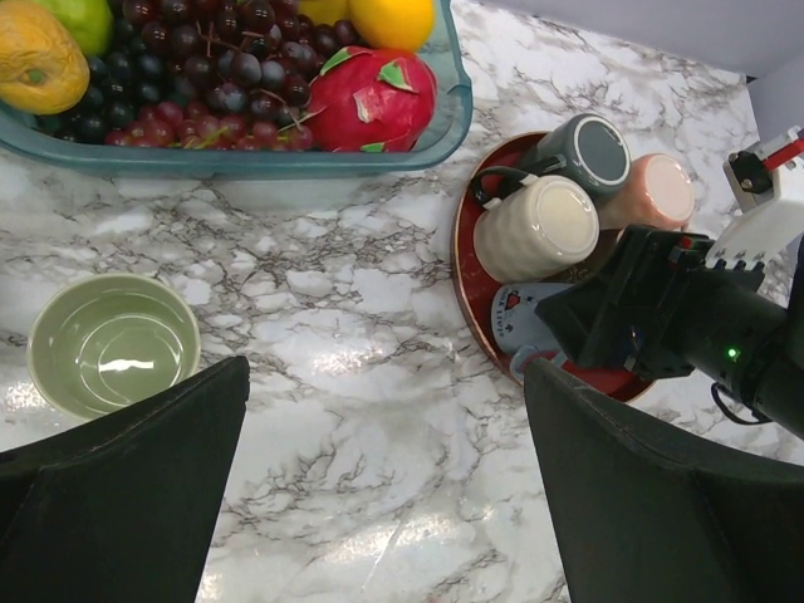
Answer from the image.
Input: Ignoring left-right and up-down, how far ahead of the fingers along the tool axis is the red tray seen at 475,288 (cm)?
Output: ~24.2 centimetres
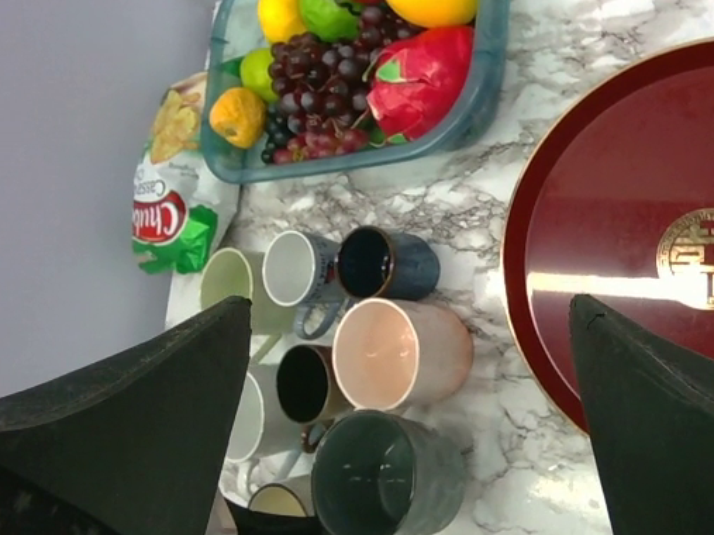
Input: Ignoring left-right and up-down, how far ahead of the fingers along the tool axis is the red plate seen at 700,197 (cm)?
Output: ~18.9 centimetres
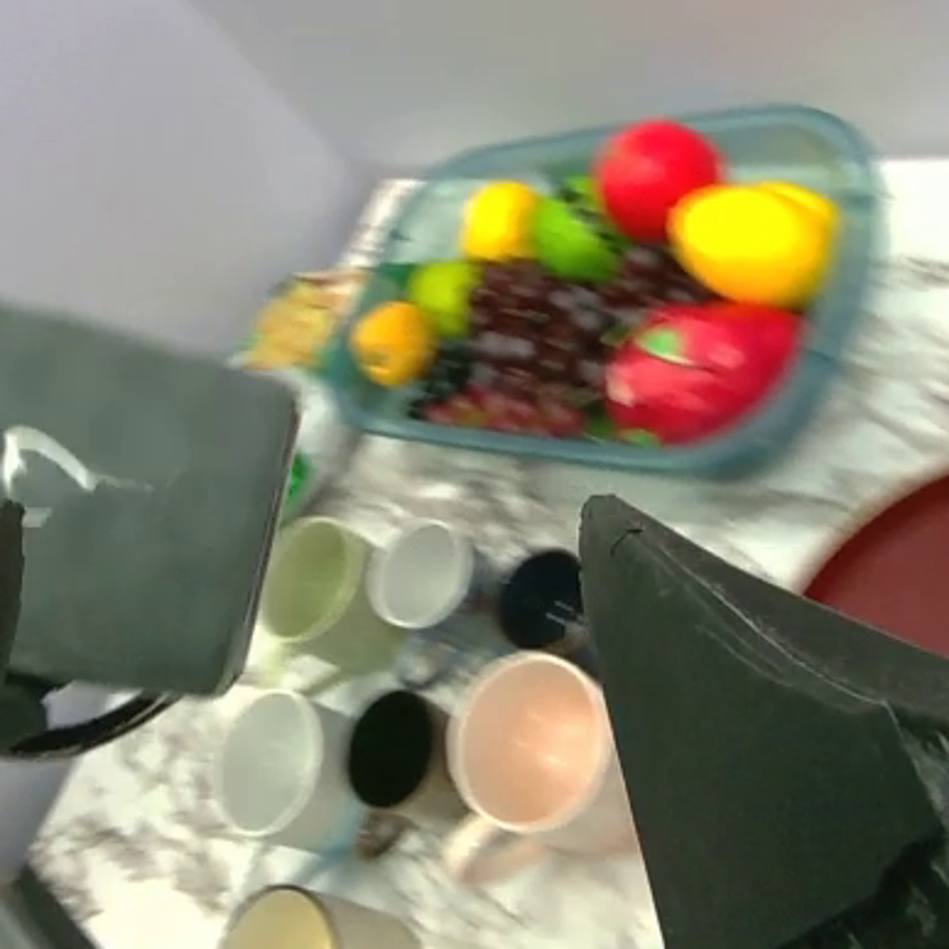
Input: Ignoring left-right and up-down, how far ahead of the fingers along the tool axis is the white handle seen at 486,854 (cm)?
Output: ~6.2 centimetres
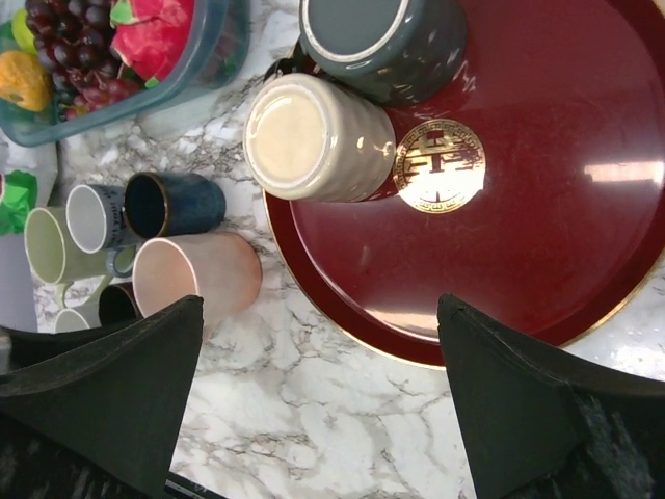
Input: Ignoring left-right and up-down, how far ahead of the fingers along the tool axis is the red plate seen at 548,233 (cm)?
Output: ~10.5 centimetres
